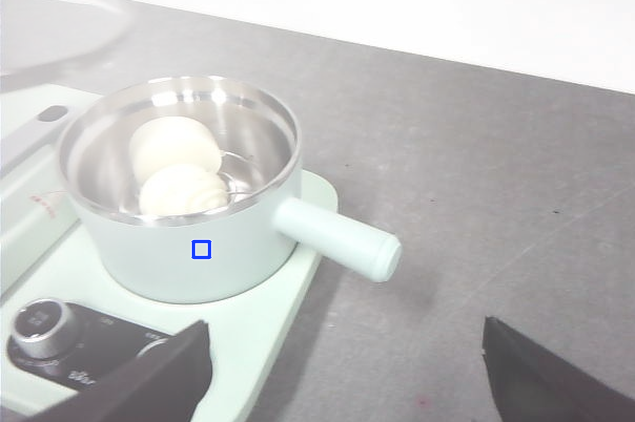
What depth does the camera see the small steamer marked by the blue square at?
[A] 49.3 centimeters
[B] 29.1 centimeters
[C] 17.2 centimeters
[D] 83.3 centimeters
[B] 29.1 centimeters
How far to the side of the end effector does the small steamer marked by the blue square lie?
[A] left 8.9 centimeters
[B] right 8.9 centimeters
[A] left 8.9 centimeters
